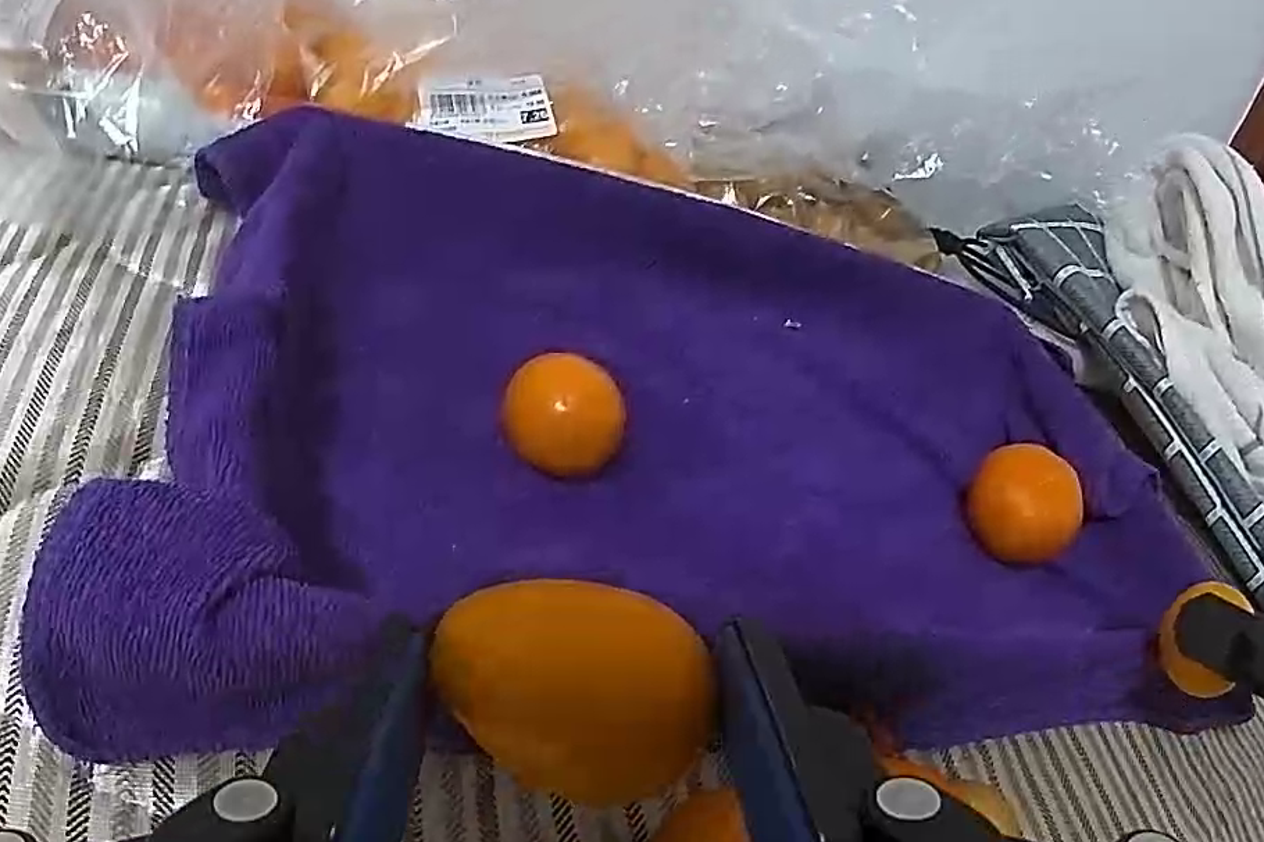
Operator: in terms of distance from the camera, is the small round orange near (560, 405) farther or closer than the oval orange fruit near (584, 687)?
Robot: farther
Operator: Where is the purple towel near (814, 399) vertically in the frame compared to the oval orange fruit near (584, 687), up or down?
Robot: up
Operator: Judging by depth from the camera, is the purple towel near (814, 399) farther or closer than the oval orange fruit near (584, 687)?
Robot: farther
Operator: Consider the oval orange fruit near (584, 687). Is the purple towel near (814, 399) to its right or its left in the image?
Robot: right
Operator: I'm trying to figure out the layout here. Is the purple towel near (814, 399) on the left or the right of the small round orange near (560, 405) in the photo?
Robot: right
